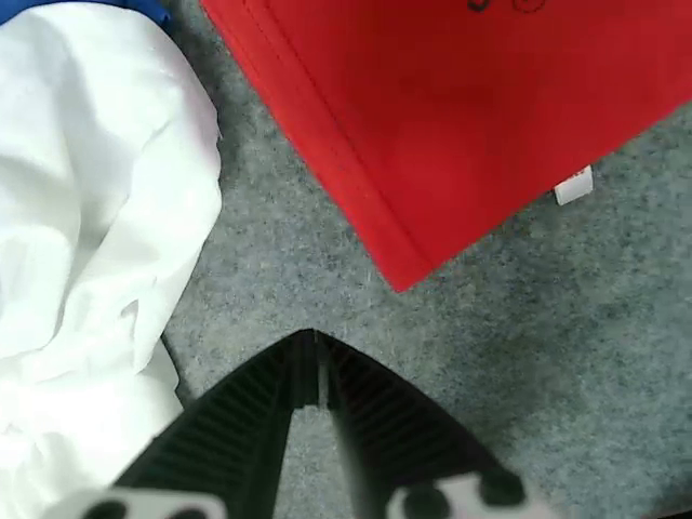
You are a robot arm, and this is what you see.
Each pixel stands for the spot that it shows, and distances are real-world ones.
Please give distance of pixel [600, 220] from pixel [501, 45]. Round it.
0.09 meters.
How far apart, point to point, are the white shirt at [88, 248] and pixel [154, 104]? Round it.
0.06 meters.
Am I right that pixel [600, 220] is closer to the camera than the white shirt at [88, 248], or not? True or false?
False.
How far off is pixel [34, 140] from pixel [1, 83]? Round it.
0.02 meters.
In terms of distance from the camera, by what margin does pixel [501, 45] exceed pixel [1, 83]? Round it.
0.03 meters.
quick q: pixel [253, 436] under 0.044 meters from the cam? True or false?
False.
Guess how far pixel [34, 140] is from the lens. Round it.
0.16 meters.
Measure how far pixel [197, 354] and pixel [253, 436] are from each other. Round it.
0.15 meters.
